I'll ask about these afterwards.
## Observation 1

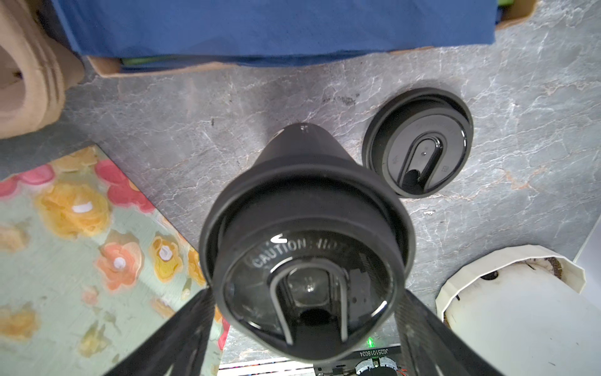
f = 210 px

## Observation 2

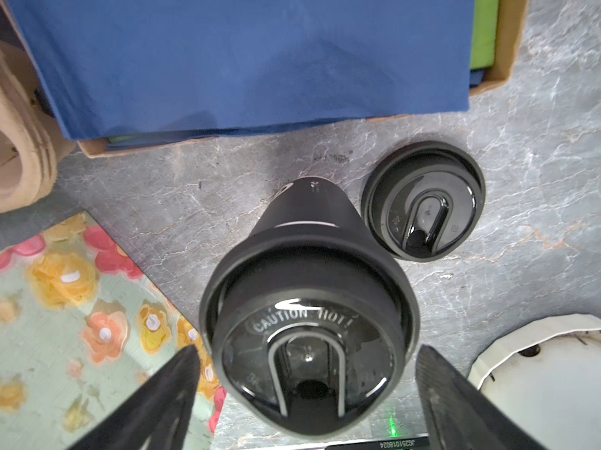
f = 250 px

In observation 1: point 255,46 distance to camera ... 4.3 inches.
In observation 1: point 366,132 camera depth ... 7.0 inches.
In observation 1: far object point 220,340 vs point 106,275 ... Point 220,340.
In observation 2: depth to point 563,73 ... 6.0 inches.
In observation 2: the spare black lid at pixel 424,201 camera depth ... 6.9 inches.
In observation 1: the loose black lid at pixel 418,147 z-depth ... 6.5 inches.
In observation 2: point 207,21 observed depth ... 4.5 inches.
